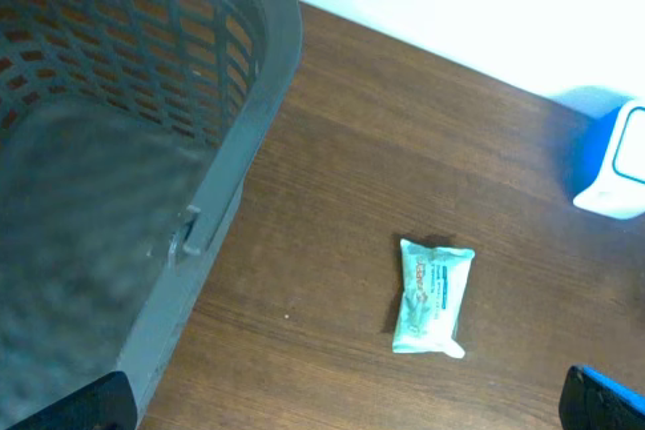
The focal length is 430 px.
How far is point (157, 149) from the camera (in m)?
0.479
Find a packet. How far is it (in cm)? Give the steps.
Pixel: (436, 266)
Opposite edges: (428, 351), (437, 247)
Apparent size = √((437 − 428)² + (351 − 247)²) = 104 px
True size ≈ 11.8 cm
Depth = focal length × true size ÷ apparent size = 430 × 11.8 ÷ 104 = 48.8 cm
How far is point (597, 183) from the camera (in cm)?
51.7
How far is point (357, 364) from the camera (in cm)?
47.7
